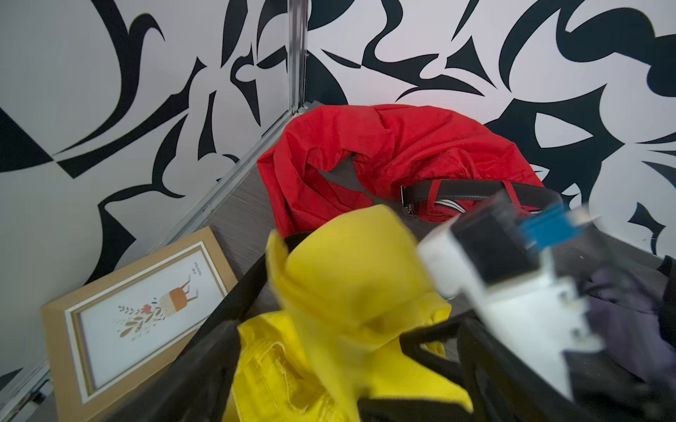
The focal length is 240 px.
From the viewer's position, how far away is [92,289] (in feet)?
0.94

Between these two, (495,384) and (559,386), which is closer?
(495,384)

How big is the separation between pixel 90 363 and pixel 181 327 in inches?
3.27

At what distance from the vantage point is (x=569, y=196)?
0.57m

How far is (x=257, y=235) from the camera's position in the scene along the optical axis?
0.41m

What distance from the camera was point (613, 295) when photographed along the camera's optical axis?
0.40 meters

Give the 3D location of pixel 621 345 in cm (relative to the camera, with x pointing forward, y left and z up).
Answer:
(36.9, -43.3, -20.8)

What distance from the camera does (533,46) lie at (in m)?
0.42

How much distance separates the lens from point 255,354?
23.4 cm

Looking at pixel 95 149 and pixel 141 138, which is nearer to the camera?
pixel 95 149

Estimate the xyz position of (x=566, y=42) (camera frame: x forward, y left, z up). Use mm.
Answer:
(403, -380, 258)

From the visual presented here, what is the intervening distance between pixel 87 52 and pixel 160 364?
30.8 cm

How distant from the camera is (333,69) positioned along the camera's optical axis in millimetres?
572

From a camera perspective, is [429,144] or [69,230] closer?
[69,230]

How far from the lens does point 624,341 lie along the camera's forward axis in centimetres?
36.7

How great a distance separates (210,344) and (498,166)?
53.3 centimetres

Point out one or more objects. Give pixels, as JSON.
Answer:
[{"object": "yellow trousers", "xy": [346, 277]}]

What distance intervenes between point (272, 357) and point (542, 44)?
0.61 metres
